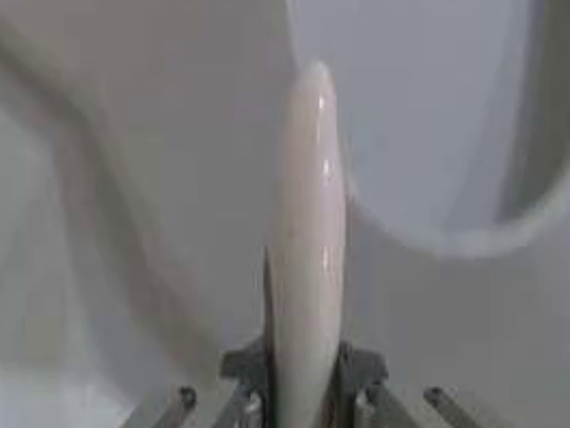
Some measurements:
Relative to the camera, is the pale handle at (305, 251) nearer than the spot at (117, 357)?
yes
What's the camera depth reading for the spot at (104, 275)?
roughly 0.273 metres
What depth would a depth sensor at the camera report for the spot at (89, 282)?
roughly 0.272 metres
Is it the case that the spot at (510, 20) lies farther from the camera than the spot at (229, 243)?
yes
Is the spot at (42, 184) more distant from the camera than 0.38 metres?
no
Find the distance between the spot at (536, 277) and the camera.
roughly 0.332 metres
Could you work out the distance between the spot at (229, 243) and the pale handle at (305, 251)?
roughly 0.086 metres
